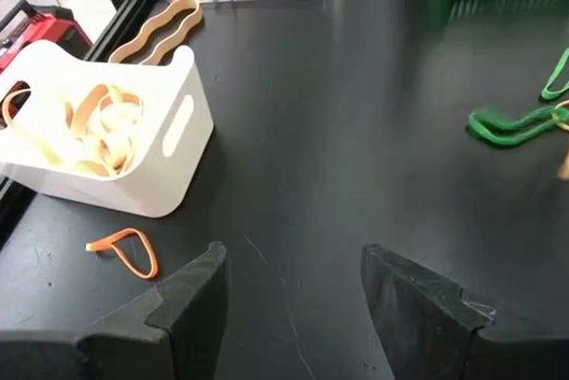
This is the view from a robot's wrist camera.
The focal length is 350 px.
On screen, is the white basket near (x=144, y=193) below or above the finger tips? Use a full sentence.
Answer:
The white basket near (x=144, y=193) appears above the finger tips in the camera image.
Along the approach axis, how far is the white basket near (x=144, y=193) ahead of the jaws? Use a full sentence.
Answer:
Looking down the gripper's axis, the fingertips are behind the white basket near (x=144, y=193) by 16.1 cm.
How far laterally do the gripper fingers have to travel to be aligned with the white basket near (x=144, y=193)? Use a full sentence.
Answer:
The lateral move that lines the hand up with the white basket near (x=144, y=193) is 10.6 cm to the left.
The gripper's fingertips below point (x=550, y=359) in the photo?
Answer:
No.
